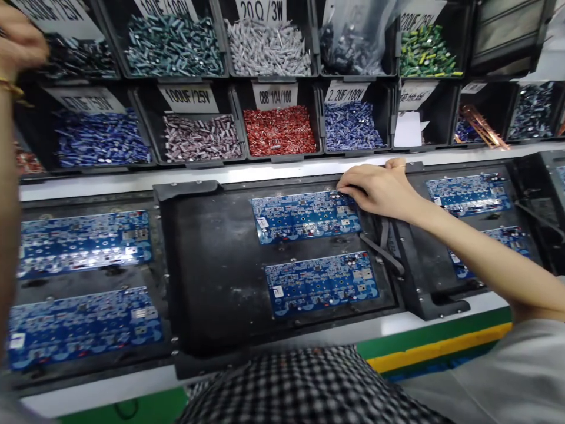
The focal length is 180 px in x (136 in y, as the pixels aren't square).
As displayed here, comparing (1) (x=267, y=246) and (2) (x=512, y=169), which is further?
(2) (x=512, y=169)

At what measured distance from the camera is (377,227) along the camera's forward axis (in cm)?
28.1

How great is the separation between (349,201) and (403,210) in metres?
0.090

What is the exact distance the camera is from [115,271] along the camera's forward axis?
0.897ft

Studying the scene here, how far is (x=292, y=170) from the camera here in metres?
0.294

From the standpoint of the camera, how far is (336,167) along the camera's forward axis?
31.3 cm

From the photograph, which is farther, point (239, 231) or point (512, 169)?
point (512, 169)

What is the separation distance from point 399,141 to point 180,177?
38.6cm

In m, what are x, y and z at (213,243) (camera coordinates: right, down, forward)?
(-0.098, 0.061, 0.277)

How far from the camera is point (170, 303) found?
23.4 cm

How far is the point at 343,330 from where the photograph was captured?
26.3cm

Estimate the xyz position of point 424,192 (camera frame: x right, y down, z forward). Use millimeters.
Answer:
(253, -45, 304)

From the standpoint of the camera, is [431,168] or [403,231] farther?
[431,168]

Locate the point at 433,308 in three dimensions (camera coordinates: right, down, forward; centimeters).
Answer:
(20.6, 17.4, 23.1)

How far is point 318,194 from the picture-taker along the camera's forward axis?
291mm

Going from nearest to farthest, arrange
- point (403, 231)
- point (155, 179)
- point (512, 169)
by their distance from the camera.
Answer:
point (403, 231) → point (155, 179) → point (512, 169)

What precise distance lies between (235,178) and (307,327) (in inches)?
12.02

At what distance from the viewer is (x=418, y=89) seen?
0.289 meters

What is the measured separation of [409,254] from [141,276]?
371 mm

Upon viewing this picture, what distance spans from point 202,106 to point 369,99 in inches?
10.63

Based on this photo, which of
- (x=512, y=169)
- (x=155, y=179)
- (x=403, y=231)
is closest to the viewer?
(x=403, y=231)

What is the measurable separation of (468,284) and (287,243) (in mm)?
315

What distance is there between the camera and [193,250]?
0.908ft
